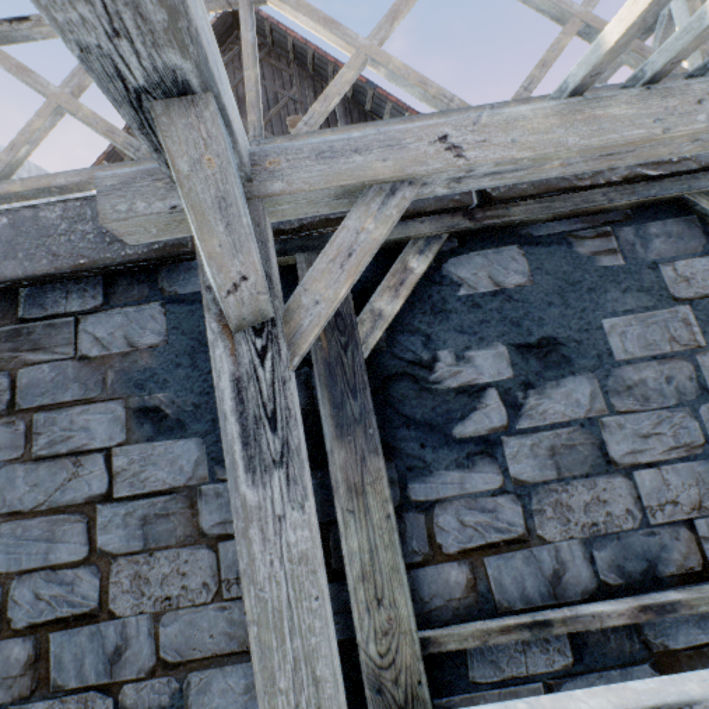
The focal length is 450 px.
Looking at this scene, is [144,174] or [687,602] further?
[687,602]

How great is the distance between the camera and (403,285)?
2.37 m

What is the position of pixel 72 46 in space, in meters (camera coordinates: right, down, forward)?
(-0.55, -0.60, 0.79)

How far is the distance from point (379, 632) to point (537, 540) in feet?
2.74

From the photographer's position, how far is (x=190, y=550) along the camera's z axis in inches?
83.9

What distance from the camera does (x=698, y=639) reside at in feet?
7.13

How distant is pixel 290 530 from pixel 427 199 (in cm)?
173

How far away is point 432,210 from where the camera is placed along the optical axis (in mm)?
2334

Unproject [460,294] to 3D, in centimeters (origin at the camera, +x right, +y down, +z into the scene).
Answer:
(57, -34, 246)

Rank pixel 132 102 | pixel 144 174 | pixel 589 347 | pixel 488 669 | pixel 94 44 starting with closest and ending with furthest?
pixel 94 44, pixel 132 102, pixel 144 174, pixel 488 669, pixel 589 347

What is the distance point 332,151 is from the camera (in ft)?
5.11

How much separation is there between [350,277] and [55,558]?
194cm

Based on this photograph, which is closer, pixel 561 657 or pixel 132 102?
pixel 132 102

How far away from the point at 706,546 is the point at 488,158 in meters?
2.03

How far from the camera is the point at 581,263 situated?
252 cm

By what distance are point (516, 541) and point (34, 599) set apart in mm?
2249

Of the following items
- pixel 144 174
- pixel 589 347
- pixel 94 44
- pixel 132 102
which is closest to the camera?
pixel 94 44

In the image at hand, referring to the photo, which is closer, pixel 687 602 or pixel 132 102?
pixel 132 102

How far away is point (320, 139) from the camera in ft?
5.10

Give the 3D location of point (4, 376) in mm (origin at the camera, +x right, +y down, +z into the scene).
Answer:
(-1856, 115, 2250)

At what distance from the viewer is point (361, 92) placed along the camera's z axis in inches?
315

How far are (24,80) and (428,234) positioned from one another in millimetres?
2415

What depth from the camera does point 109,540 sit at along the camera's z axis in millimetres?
2122
